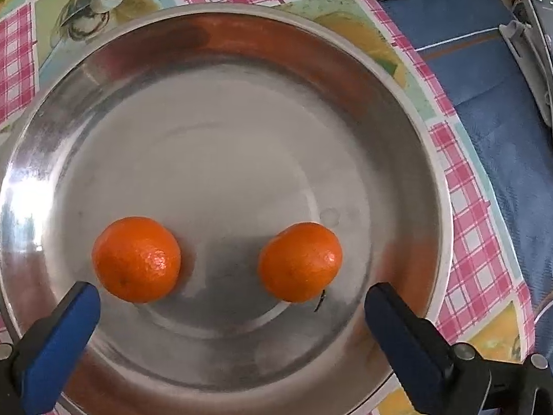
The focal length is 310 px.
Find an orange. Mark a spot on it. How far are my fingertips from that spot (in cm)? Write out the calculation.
Where the fingertips would meet: at (232, 280), depth ≈ 12.9 cm
Orange: at (301, 259), depth ≈ 12.0 cm
Ahead = object depth - fingertip depth = 12.0 - 12.9 = -0.9 cm
Right of the fingertips ≈ 2.7 cm
Down from the fingertips ≈ -1.1 cm
Straight-line distance = sqrt(ahead^2 + right^2 + down^2) = sqrt((-0.9)^2 + 2.7^2 + (-1.1)^2) = 3.1 cm
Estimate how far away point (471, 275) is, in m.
0.142
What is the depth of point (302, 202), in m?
0.158
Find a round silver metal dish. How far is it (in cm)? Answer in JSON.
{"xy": [227, 123], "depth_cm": 16.9}
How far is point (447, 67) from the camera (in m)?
0.172
